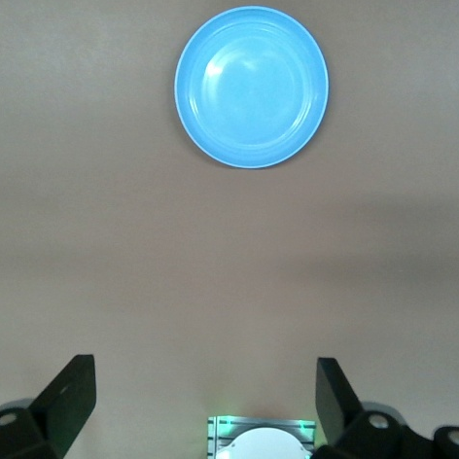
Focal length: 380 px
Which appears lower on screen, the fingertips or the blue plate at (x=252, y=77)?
the fingertips

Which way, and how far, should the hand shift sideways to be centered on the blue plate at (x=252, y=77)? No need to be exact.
right: 4 centimetres

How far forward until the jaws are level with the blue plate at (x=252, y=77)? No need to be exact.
approximately 37 centimetres

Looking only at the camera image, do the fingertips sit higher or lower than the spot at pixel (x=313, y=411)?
higher

